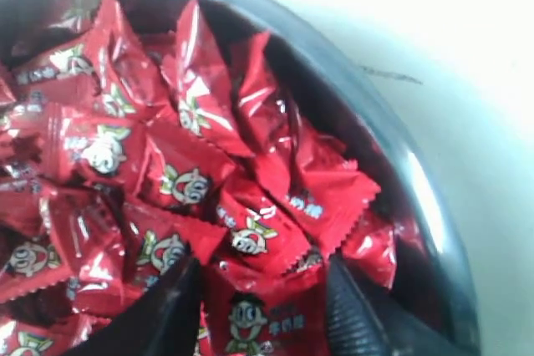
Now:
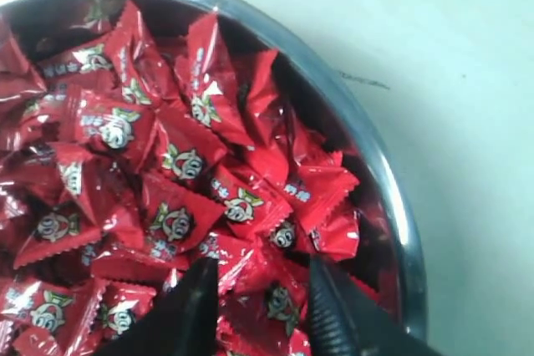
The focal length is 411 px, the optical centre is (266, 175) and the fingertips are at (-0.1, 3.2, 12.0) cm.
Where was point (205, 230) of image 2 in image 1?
[206, 258]
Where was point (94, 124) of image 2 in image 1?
[78, 147]
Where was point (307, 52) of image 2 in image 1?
[318, 39]
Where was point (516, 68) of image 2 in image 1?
out of view
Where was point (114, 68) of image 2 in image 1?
[95, 72]
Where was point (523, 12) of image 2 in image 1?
out of view
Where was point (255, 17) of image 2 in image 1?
out of view
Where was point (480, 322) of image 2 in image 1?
out of view
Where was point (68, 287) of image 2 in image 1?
[48, 326]
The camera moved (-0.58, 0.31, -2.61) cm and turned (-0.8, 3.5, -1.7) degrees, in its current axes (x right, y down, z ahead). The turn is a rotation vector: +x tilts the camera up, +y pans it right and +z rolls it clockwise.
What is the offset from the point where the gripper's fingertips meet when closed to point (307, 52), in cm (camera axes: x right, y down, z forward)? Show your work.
In image 1: (318, 39)
Lens distortion: small
Without the rotation = (318, 39) rotated by (0.8, -3.5, 1.7) degrees = (297, 35)
Shift in y = 35 − 52 = -17 px
Pixels from centre = 35 − 175 = -140 px
Depth = (focal length × move down − pixels from centre × move ahead) ÷ shift = (411 × 0.31 − (-140) × (-2.61)) ÷ (-17) = (127.41 − 365.4) ÷ (-17) = -237.99 ÷ (-17) = 14.0 cm
Right of the camera = (x − centre x) × depth ÷ focal length = (307 − 266) × 14.0 ÷ 411 = 1.4 cm
Down from the camera = (y − centre y) × depth ÷ focal length = (52 − 175) × 14.0 ÷ 411 = -4.2 cm
From the fingertips = (right, down, depth) − fingertips = (1.4, -4.2, 14.0) − (-0.1, 3.2, 12.0) = (1.5, -7.4, 2.0) cm
Between the fingers? no
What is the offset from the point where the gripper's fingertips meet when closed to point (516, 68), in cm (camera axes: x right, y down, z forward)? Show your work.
In image 1: out of view, so can't triangulate
Estimated depth ≈ 15.8 cm
Right of the camera = (x − centre x) × depth ÷ focal length = (516 − 266) × 15.8 ÷ 411 = 9.6 cm
Down from the camera = (y − centre y) × depth ÷ focal length = (68 − 175) × 15.8 ÷ 411 = -4.1 cm
From the fingertips = (right, down, depth) − fingertips = (9.6, -4.1, 15.8) − (-0.1, 3.2, 12.0) = (9.7, -7.3, 3.8) cm
Between the fingers? no
